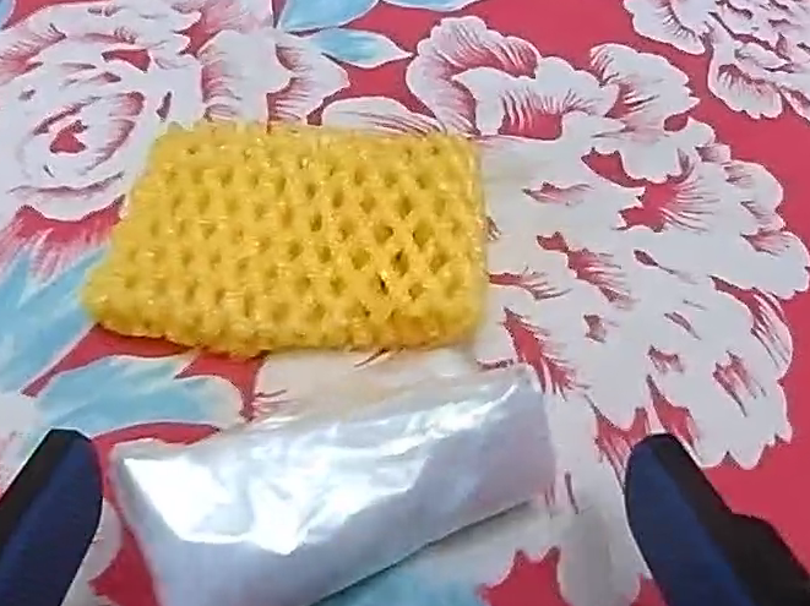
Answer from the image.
Q1. A horizontal line sweeps up the photo from the bottom edge. Which of the yellow sponge or the white packet at (253, 524) does it touch first?
A1. the white packet

Q2. Is the white packet at (253, 524) lost if only the right half of the frame is kept?
A2. yes

